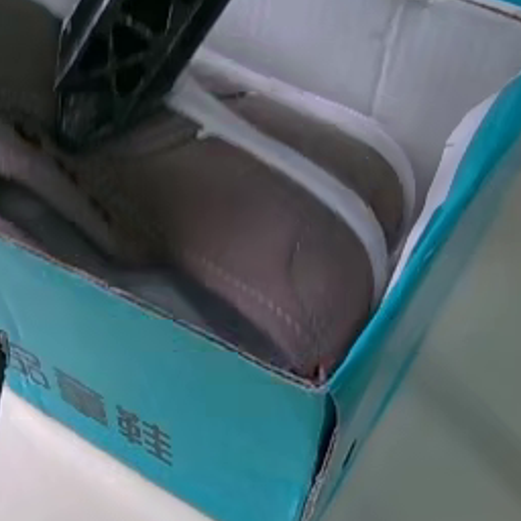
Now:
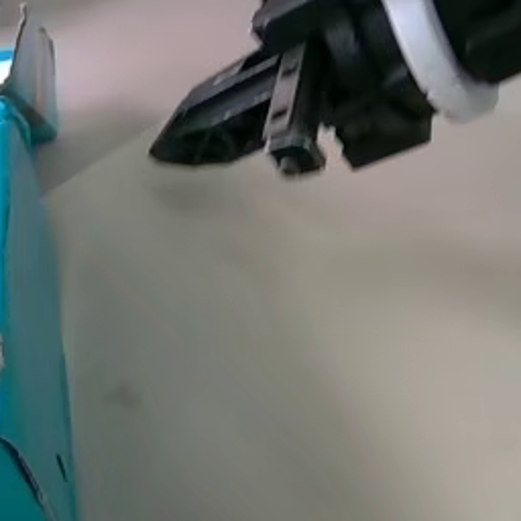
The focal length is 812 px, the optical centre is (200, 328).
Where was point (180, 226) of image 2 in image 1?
hidden
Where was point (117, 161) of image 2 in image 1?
hidden
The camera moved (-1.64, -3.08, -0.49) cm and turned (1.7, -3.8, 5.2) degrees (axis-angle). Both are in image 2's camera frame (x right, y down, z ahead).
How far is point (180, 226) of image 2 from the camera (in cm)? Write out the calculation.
In image 1: hidden, so can't triangulate
Depth by eye ≈ 32.7 cm
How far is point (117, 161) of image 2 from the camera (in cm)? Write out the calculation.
In image 1: hidden, so can't triangulate
Depth by eye ≈ 35.8 cm
